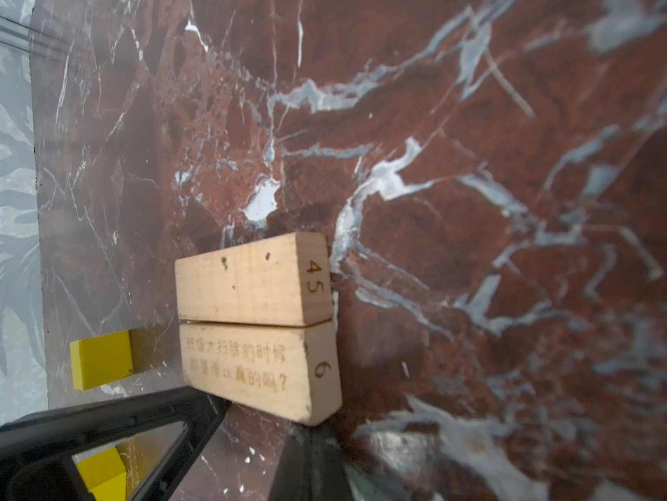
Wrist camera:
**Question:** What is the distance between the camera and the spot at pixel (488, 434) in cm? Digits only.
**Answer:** 6.9

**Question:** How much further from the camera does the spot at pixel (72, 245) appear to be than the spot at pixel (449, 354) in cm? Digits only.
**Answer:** 22.3

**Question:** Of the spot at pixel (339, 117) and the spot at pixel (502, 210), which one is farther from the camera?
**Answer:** spot at pixel (339, 117)

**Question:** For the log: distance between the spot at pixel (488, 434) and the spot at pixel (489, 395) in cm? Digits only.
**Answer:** 0.8

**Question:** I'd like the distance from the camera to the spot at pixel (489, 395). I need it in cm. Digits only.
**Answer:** 6.8

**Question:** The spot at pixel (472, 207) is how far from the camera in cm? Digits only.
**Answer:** 7.0

